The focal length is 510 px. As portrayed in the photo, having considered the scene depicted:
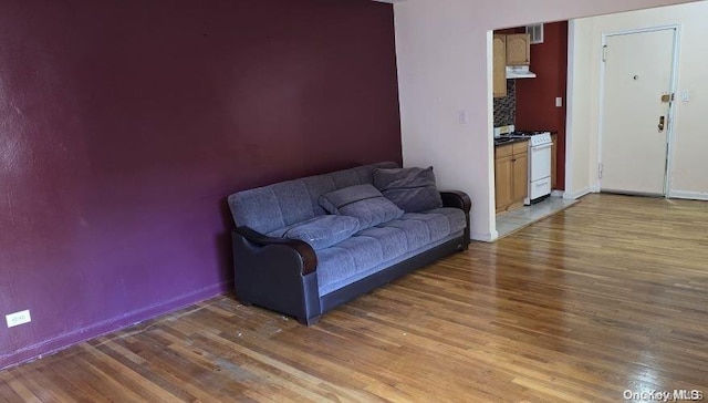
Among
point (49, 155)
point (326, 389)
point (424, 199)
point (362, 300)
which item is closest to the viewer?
point (326, 389)

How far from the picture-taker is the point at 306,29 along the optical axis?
4.39 meters

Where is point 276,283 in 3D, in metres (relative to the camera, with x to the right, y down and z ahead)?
(-0.52, 0.55, 3.41)

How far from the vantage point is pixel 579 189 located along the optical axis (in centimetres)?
655

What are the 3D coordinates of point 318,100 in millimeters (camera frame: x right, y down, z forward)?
(-324, -911, 4566)

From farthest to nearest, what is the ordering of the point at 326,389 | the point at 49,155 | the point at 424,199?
the point at 424,199
the point at 49,155
the point at 326,389

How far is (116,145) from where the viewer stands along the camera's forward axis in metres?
3.35

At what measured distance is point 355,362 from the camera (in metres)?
2.81

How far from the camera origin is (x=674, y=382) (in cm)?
241

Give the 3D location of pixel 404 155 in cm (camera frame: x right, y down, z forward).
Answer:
(54, -49, 543)

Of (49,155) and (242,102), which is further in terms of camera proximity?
(242,102)

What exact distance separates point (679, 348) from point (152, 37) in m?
3.73

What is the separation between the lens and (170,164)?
3.62m

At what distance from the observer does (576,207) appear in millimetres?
5988

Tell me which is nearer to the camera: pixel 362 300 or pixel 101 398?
pixel 101 398

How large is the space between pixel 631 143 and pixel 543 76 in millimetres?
1375

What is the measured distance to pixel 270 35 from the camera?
412 centimetres

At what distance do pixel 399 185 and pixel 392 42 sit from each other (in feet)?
5.29

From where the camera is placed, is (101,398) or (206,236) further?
(206,236)

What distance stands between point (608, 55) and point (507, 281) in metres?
4.03

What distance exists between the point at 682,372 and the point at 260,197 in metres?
2.77

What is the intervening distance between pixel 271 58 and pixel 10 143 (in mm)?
1975

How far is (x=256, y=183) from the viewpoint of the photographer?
4.15m
